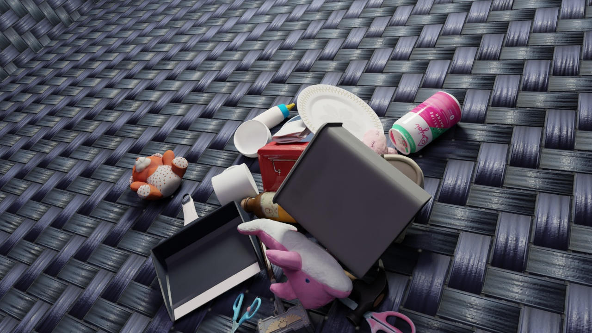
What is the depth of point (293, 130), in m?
1.034
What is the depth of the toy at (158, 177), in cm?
121.2
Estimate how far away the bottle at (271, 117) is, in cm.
125.0
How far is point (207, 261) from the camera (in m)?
0.934
